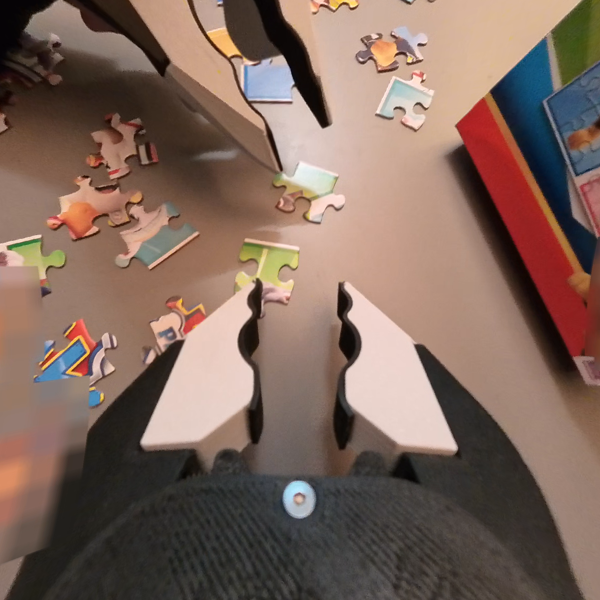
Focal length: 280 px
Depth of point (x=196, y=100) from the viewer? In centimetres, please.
12.6 cm
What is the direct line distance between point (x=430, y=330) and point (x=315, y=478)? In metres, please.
0.146 m
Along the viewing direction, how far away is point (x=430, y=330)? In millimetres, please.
174 mm
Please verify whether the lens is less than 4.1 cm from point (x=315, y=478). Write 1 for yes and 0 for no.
0
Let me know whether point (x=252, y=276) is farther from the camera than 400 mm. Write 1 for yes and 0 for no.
0
